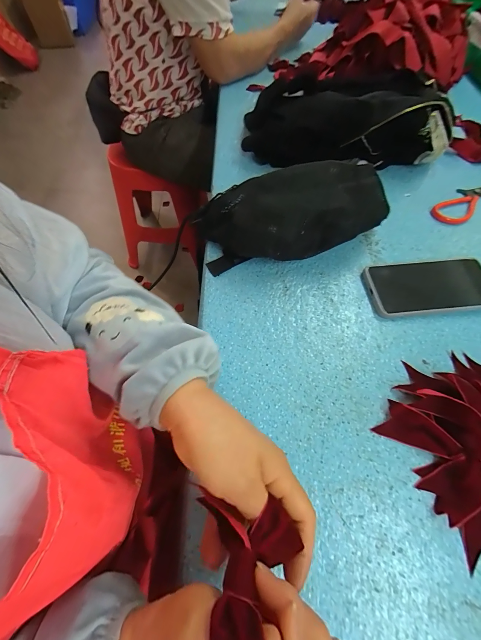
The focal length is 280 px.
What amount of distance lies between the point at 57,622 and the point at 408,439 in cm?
32.0

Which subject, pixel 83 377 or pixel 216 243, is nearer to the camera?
pixel 83 377

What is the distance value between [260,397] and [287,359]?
55mm

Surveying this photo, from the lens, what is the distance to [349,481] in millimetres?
284

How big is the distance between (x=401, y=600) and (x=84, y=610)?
9.62 inches

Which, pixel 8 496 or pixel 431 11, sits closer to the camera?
pixel 8 496

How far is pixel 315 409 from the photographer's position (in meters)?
0.31

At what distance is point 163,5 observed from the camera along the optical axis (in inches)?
18.78

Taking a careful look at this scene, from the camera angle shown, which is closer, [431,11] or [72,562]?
[72,562]

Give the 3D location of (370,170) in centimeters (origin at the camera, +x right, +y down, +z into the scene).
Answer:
(18.7, -21.8, 39.4)

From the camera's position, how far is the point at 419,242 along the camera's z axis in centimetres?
41.9

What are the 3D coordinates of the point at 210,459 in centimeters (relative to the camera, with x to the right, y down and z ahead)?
(-2.0, 9.3, 19.3)

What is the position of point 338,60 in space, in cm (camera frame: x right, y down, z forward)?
(20.4, -54.1, 54.7)

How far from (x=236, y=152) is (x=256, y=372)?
0.41m

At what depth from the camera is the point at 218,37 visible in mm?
515

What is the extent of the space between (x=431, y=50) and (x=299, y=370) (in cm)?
68.5

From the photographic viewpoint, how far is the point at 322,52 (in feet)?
1.95

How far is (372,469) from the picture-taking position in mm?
288

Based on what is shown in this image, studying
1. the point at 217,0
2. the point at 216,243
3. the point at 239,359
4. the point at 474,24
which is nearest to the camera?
the point at 239,359

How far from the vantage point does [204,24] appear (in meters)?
0.48

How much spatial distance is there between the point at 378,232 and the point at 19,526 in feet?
1.63

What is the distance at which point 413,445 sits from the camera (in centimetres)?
29.7

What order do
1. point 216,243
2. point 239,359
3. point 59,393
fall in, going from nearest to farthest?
point 59,393 < point 239,359 < point 216,243
